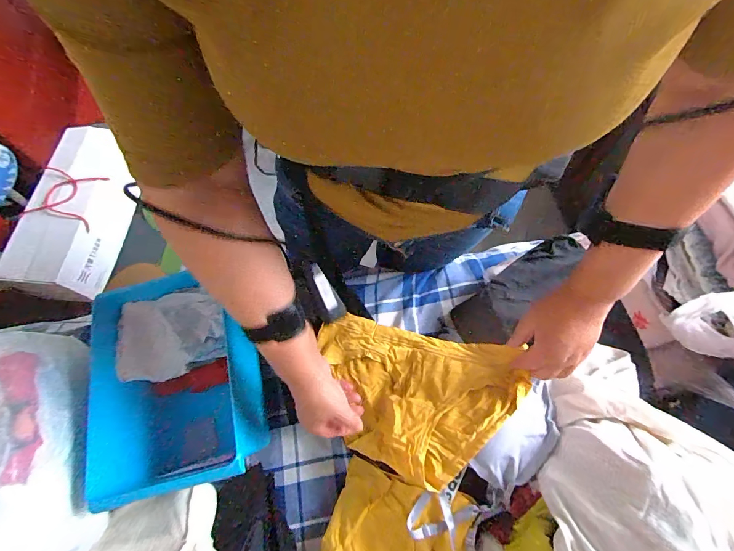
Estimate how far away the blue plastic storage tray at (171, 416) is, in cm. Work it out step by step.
Edges: (178, 272), (178, 490)
Actual size ≈ 31.2 cm
Size in the image = 490 - 272 = 218 px
Focal length ≈ 360 px
Depth = focal length · actual size / size in the image = 360 · 31.2 / 218 = 51.5 cm
